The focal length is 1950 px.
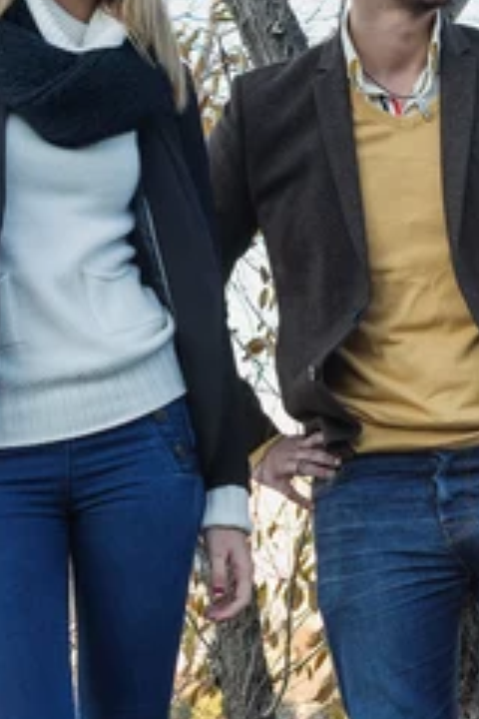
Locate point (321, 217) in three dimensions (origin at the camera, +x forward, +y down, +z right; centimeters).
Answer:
(334, -24, 14)

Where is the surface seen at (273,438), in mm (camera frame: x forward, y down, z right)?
(3434, 140, 61)

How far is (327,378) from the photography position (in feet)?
10.8

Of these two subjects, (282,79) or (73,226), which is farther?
(282,79)

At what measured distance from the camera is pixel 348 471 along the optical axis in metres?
3.28

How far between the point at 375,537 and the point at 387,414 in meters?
0.21

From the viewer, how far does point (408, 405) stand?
3236 mm

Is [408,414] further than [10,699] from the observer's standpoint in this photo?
Yes

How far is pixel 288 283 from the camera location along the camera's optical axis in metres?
3.38

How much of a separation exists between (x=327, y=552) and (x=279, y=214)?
605mm

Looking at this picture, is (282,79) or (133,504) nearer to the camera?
(133,504)

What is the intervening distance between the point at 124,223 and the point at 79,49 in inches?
10.8

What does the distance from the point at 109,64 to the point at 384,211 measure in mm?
595

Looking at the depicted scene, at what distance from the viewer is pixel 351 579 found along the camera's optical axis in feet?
10.5

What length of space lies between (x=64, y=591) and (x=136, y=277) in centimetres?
51

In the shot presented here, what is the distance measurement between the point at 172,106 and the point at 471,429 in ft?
2.37

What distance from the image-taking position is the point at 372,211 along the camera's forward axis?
330 centimetres

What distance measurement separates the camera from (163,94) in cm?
303

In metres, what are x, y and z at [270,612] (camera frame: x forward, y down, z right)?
(5.30, 0.69, 0.09)

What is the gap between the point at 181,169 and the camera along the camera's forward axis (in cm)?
309

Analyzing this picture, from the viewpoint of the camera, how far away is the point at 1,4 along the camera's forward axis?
299 centimetres
